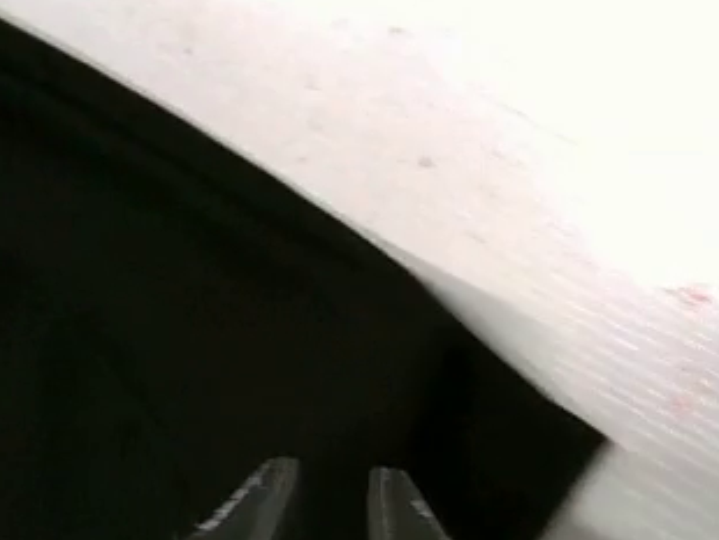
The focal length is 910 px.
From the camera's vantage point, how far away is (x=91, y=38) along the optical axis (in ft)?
0.868

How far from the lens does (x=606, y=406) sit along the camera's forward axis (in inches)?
7.16

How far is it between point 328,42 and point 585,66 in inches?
2.50

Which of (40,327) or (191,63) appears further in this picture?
(40,327)

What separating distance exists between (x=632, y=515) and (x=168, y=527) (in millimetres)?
131

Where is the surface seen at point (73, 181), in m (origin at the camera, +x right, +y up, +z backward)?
(-0.083, 0.025, -0.268)

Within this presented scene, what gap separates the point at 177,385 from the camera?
24.5 centimetres

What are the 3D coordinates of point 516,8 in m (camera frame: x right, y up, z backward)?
(0.032, 0.053, -0.194)

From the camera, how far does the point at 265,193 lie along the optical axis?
0.229m

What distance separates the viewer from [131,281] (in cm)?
25.5

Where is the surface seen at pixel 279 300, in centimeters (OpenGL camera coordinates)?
(-2.0, -0.8, -22.8)

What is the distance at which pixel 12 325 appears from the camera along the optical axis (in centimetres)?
28.2

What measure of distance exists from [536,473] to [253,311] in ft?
0.276

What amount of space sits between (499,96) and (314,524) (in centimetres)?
10.9

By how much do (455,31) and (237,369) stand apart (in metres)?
0.098

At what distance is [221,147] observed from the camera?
237 millimetres

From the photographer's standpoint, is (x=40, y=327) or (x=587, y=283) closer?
(x=587, y=283)

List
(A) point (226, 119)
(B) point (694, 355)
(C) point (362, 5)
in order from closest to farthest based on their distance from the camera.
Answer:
(B) point (694, 355)
(C) point (362, 5)
(A) point (226, 119)

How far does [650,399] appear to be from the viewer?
17.7 cm

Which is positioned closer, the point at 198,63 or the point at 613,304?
the point at 613,304

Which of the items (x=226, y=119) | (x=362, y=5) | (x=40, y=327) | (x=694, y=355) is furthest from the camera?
(x=40, y=327)

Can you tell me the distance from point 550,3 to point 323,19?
0.184 feet

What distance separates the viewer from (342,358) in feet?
0.710
